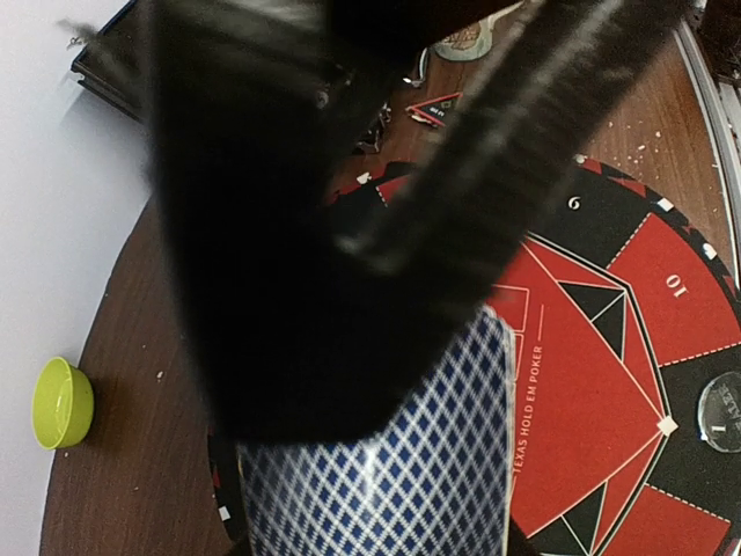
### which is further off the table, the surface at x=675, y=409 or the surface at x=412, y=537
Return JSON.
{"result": "surface at x=412, y=537"}

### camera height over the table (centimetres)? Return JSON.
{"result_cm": 28.9}

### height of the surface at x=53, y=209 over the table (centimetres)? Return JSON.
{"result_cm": 11.8}

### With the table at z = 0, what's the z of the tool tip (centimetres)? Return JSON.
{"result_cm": 18.6}

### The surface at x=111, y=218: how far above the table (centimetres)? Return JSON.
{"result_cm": 3.6}

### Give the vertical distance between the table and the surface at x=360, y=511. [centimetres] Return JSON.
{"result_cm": 22.4}

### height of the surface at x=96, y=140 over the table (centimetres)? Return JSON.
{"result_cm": 11.6}

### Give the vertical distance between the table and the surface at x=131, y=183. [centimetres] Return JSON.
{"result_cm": 3.4}

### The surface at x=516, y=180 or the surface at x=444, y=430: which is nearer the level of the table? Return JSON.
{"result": "surface at x=444, y=430"}

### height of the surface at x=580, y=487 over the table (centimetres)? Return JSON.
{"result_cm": 0.0}

